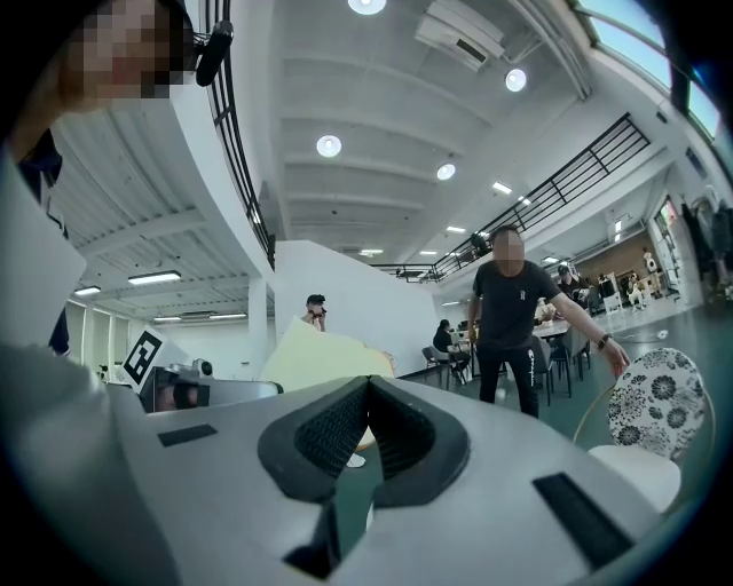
The depth at pixel (387, 187) is 5.4 meters.
From the camera's viewpoint, the closer of pixel (367, 330) and pixel (424, 157) is pixel (367, 330).
The z-distance from the camera to pixel (380, 238) is 6.8 meters.
Pixel (219, 341) sits 4.7 meters from the camera.
